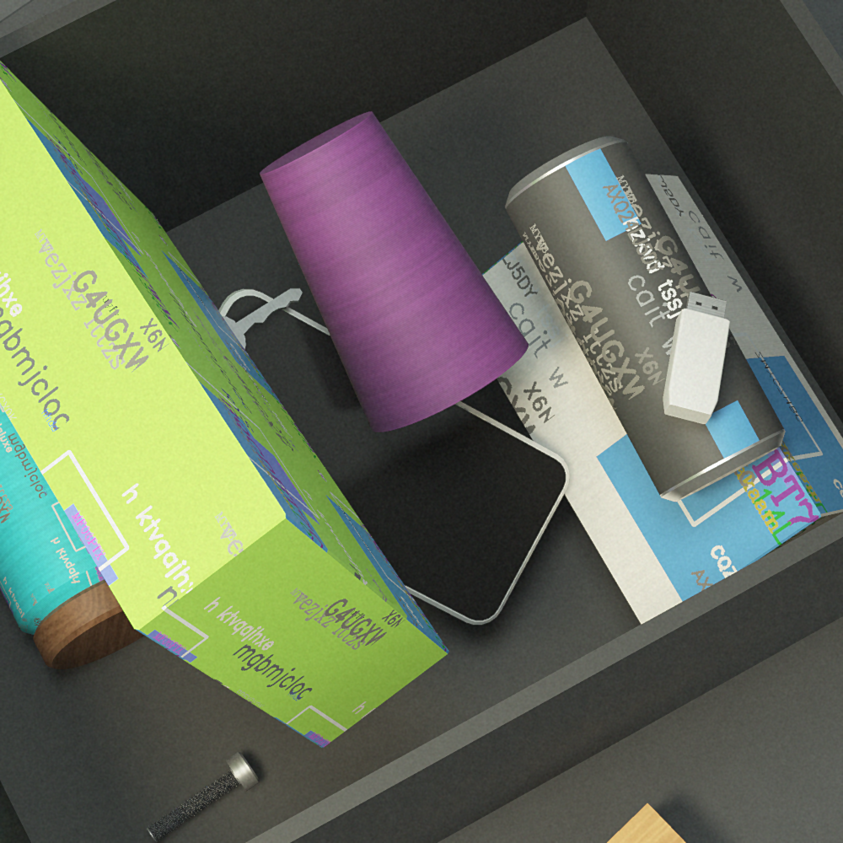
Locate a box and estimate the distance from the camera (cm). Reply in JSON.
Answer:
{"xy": [183, 450], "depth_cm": 71.0}

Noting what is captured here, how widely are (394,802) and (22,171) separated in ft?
0.801

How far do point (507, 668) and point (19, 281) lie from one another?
323mm

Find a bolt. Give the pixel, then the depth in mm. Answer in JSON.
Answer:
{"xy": [205, 797], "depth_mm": 965}

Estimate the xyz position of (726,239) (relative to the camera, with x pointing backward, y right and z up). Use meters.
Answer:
(-1.042, 0.135, 0.080)

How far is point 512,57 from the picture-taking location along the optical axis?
42.07 inches

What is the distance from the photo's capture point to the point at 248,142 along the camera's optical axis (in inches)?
39.66

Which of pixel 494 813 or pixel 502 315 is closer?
pixel 502 315

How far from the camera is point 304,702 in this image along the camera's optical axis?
0.789m

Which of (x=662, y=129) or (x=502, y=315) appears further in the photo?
(x=662, y=129)

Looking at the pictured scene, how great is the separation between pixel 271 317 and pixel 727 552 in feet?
0.658

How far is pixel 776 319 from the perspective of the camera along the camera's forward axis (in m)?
1.031

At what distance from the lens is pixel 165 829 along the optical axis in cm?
96.2

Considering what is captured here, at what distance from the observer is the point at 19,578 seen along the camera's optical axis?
0.945 m

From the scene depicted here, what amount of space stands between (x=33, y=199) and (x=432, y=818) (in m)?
0.288

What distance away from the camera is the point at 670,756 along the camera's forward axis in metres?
0.980

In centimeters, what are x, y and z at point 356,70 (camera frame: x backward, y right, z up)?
(-99.8, -2.8, 14.9)

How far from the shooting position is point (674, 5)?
94.8 centimetres

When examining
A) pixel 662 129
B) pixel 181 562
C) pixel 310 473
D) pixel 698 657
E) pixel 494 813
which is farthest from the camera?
pixel 662 129
